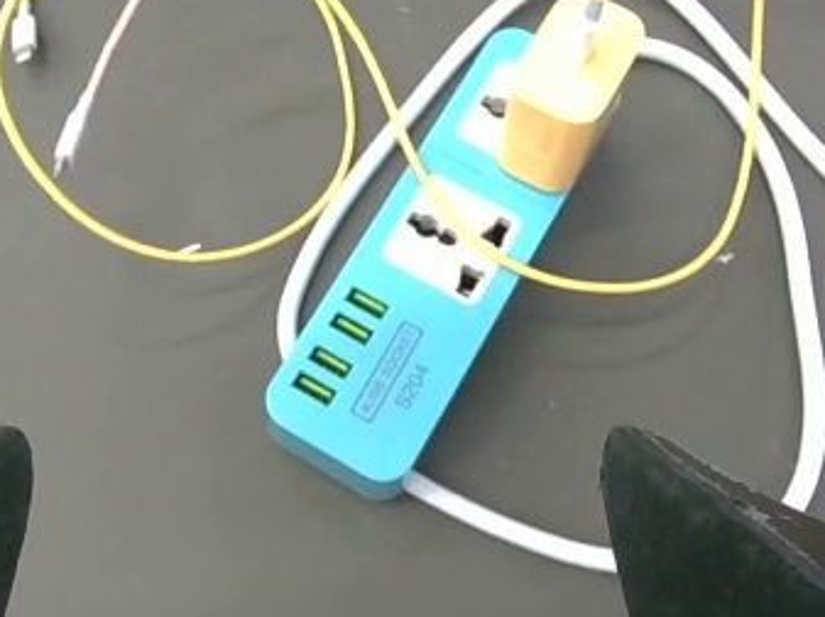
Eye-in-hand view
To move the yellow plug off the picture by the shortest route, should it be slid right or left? right
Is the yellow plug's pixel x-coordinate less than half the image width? no
